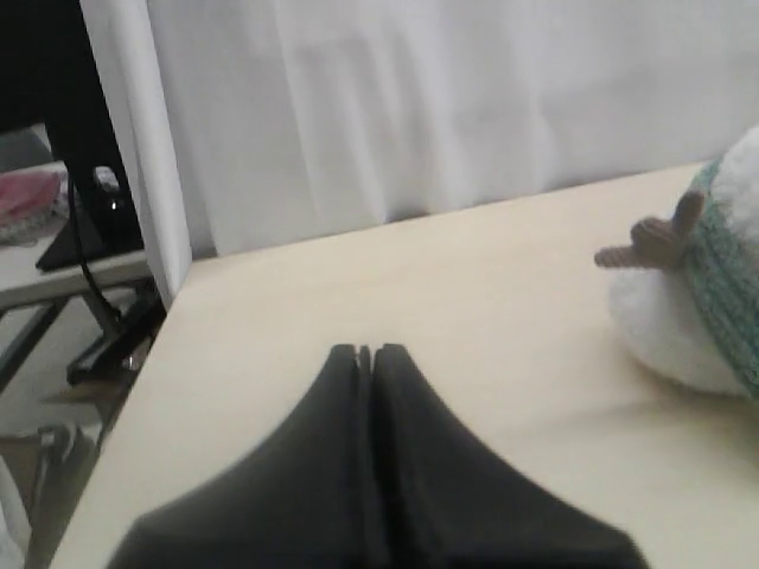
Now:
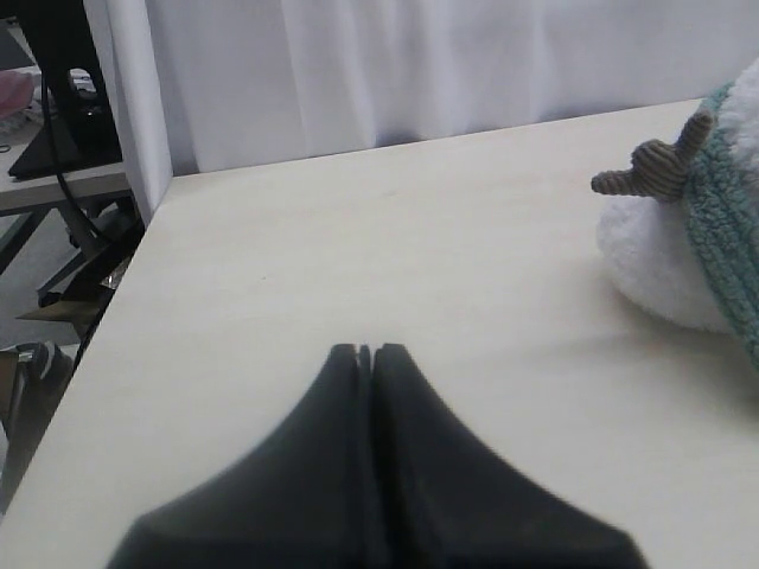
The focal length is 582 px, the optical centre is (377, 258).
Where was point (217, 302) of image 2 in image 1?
[235, 385]
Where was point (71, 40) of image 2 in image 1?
[97, 139]
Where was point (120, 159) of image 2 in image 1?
[141, 247]
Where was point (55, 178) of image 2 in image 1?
[79, 268]
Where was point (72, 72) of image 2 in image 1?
[97, 170]
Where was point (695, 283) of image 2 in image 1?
[706, 350]
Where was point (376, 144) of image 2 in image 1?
[386, 219]
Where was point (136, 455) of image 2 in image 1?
hidden
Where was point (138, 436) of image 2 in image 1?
hidden
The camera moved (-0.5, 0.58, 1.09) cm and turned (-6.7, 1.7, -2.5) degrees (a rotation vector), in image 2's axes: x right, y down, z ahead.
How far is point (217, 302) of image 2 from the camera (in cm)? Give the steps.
Same point in image 1: (235, 385)
Lens distortion: small
Corrected for the turn = (235, 385) rotated by (6.7, -1.7, 2.5) degrees = (215, 309)
Parallax in y = 309 - 302 = 7 px, too small to triangulate
Estimated depth ≈ 46.6 cm
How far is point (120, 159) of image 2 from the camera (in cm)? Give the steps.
Same point in image 1: (141, 247)
Lens distortion: small
Corrected for the turn = (141, 247) rotated by (6.7, -1.7, 2.5) degrees = (120, 167)
Parallax in y = 167 - 159 = 8 px, too small to triangulate
Estimated depth ≈ 73.3 cm
